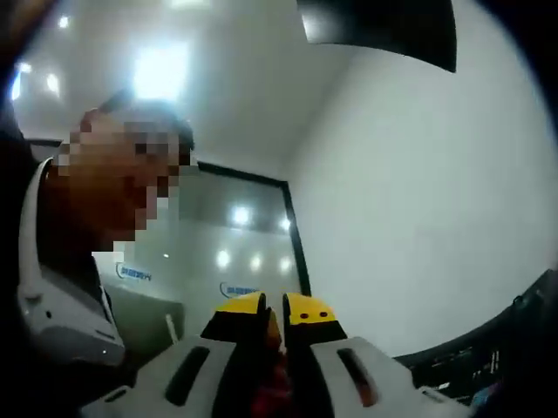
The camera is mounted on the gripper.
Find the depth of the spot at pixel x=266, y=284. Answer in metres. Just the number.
1.09

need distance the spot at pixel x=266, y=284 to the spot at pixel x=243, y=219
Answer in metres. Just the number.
0.51

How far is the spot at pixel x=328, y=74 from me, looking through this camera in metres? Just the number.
1.17

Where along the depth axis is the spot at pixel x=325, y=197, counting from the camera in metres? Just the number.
1.21

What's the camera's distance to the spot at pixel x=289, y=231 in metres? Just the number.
1.47

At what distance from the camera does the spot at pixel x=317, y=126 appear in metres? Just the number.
1.46

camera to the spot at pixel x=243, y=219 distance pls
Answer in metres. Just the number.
1.36

